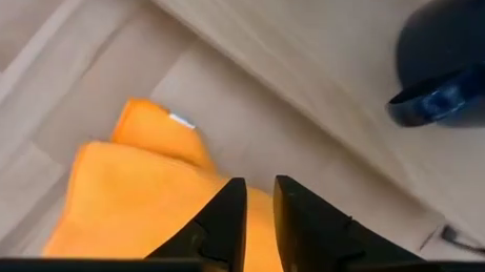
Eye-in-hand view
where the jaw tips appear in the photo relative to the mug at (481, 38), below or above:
Below.
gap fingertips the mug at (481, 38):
13 centimeters.
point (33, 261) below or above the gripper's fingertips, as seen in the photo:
Below.
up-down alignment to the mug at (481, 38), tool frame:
4 centimeters up.
